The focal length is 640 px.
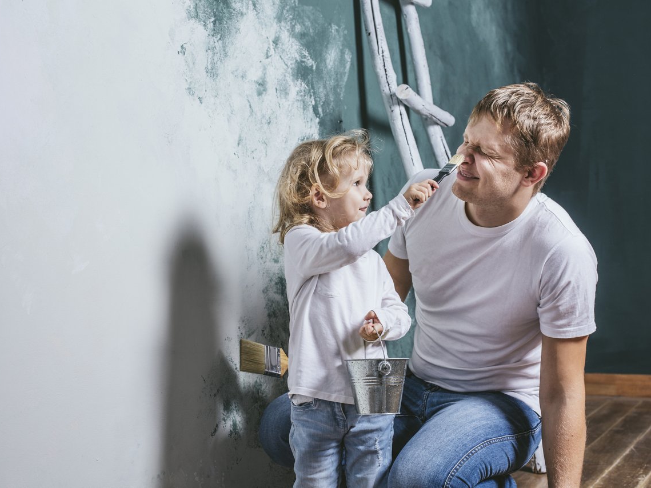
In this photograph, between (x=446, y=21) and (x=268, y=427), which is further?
(x=446, y=21)

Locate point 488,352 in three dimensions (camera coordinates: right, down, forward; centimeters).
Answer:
(43, 28, 166)

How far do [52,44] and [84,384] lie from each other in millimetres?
598

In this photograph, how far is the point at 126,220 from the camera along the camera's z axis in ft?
4.09

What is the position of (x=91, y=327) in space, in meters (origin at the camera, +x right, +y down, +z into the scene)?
(-0.42, 0.15, 1.17)

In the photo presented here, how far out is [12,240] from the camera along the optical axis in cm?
103

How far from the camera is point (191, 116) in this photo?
4.67 feet

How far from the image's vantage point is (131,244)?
4.12 ft

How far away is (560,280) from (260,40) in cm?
95

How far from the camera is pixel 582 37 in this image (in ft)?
12.1

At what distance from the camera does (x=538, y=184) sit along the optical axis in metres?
1.68

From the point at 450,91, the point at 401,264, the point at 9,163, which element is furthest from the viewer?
the point at 450,91

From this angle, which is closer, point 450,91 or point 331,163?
point 331,163

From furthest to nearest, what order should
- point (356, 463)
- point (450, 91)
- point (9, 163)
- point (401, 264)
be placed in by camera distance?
point (450, 91)
point (401, 264)
point (356, 463)
point (9, 163)

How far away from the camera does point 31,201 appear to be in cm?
106

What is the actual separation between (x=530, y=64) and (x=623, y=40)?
0.51 metres

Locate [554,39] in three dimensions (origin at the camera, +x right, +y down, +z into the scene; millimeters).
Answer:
(1363, -1222, 3779)

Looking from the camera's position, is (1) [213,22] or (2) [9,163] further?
(1) [213,22]

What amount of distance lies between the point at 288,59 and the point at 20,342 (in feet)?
3.43

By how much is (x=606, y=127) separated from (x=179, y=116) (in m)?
2.98

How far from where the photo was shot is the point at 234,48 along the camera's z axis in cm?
154

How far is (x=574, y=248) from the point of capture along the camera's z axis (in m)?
1.52

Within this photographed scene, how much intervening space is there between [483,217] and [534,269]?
208 mm
